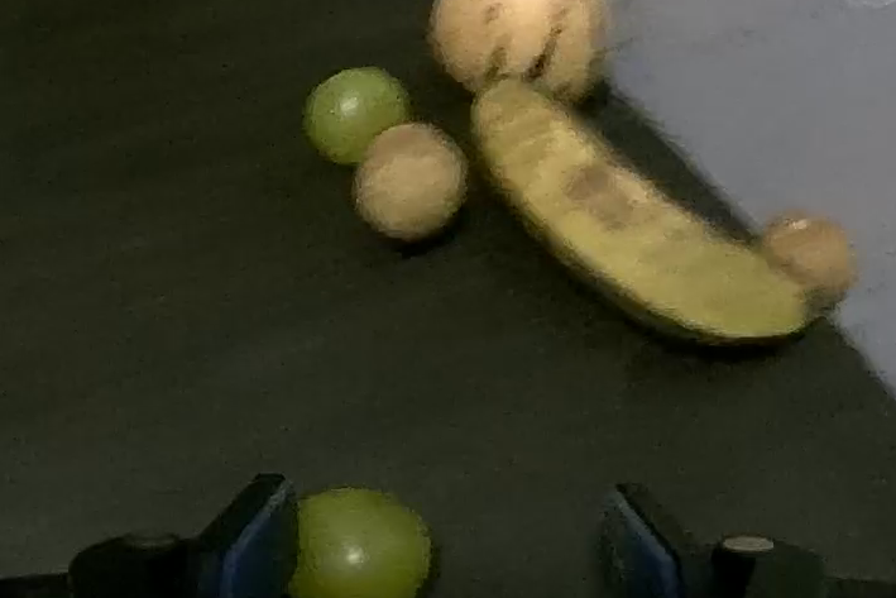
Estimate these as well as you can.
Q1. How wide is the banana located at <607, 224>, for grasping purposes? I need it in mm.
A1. 28mm

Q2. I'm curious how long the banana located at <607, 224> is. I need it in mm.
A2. 97mm

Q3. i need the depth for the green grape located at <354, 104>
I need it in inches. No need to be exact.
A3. 9in

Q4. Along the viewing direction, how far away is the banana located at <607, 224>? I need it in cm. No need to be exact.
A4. 22cm

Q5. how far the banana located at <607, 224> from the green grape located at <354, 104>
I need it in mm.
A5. 72mm

